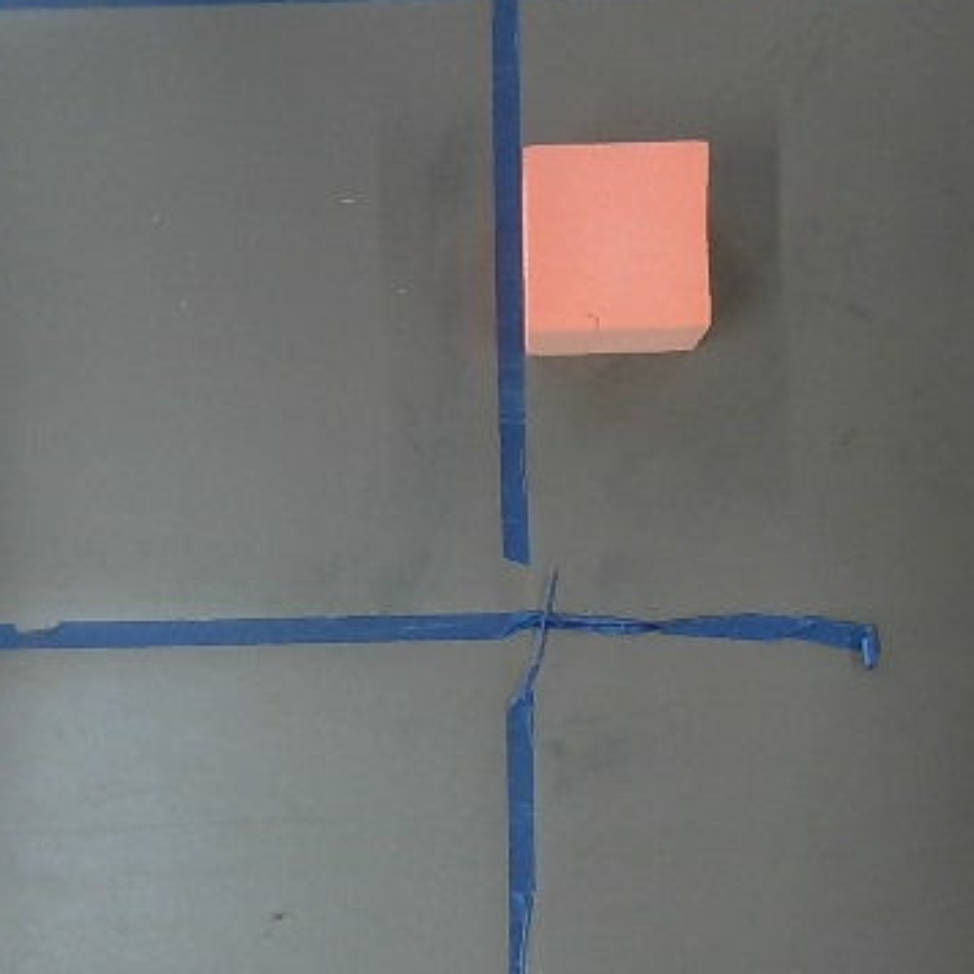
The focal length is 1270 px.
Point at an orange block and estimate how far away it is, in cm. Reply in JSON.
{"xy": [619, 244], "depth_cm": 41.6}
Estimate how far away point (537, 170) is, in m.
0.416
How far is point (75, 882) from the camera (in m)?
0.485
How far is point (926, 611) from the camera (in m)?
0.478
